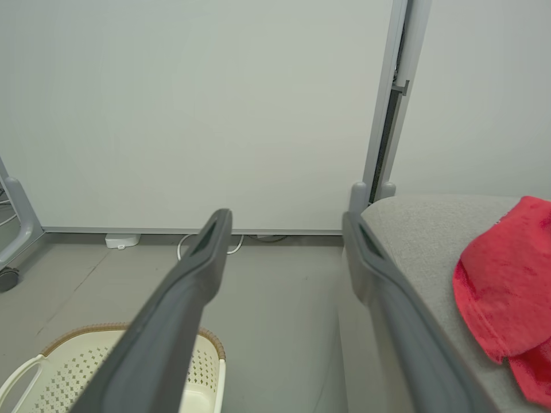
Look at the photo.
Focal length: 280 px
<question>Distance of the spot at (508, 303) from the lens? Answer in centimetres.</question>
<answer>Close to 21.0 centimetres.</answer>
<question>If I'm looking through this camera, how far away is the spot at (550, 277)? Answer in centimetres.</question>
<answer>Its depth is about 19.9 centimetres.</answer>
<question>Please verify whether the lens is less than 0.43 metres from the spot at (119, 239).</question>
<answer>no</answer>
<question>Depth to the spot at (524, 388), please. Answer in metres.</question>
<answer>The spot at (524, 388) sits about 0.182 metres away.</answer>
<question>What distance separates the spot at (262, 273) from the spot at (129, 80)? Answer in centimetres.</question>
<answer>I get 57.2 centimetres.</answer>
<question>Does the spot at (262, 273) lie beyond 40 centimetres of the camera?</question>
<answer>yes</answer>
